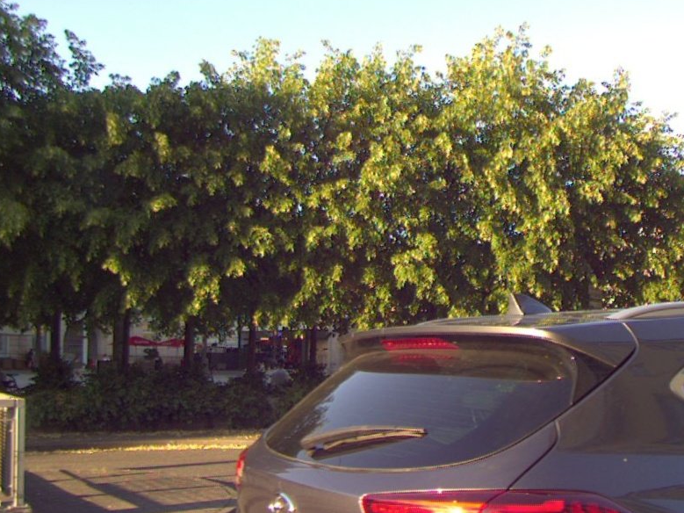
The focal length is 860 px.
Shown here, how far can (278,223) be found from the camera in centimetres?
1696

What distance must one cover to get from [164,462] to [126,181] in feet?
21.2

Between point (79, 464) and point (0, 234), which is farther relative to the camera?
point (0, 234)

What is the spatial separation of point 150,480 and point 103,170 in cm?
839

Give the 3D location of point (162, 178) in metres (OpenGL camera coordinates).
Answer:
(-3.33, 1.36, -16.64)

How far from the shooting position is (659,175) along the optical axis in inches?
757

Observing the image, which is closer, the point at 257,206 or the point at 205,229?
the point at 205,229

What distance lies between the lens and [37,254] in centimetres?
1601

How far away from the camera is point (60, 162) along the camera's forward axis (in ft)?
52.4

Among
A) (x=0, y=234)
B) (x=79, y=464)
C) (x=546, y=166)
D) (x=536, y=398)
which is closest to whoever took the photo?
(x=536, y=398)

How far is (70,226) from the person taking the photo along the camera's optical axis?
16.3 m

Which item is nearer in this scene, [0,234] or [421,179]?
[0,234]

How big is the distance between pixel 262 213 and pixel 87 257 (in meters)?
3.35

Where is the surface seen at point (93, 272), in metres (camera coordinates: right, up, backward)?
(-4.66, -0.33, -16.69)

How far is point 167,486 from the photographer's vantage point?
953 cm

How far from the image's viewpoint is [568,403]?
1.91 m

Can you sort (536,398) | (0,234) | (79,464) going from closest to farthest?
(536,398) < (79,464) < (0,234)

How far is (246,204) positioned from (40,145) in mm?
3688

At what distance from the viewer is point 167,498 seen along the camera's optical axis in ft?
28.6

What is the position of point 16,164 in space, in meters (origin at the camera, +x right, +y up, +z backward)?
(-5.95, 1.57, -16.54)

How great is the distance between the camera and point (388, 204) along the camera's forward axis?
1754 centimetres

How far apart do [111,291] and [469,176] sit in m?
7.33

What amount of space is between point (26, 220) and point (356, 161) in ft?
20.9
